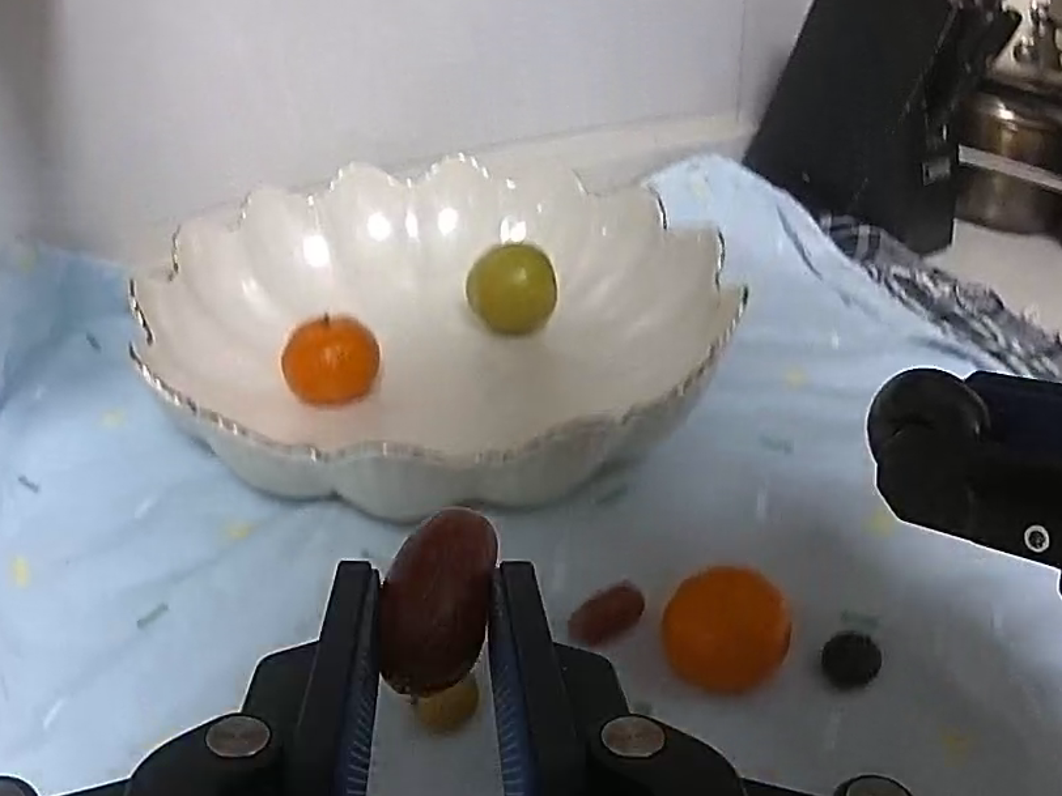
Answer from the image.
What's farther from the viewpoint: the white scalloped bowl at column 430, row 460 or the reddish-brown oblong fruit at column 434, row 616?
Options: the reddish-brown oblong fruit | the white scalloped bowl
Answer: the white scalloped bowl
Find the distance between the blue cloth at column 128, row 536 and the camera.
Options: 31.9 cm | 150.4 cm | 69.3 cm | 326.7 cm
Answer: 31.9 cm
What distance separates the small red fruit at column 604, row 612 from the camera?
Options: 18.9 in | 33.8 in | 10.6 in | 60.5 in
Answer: 10.6 in
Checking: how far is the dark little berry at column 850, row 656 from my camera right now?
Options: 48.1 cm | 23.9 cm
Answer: 23.9 cm
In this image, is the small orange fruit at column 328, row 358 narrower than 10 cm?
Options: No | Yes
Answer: Yes
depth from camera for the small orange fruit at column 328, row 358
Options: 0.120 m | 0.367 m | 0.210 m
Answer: 0.367 m
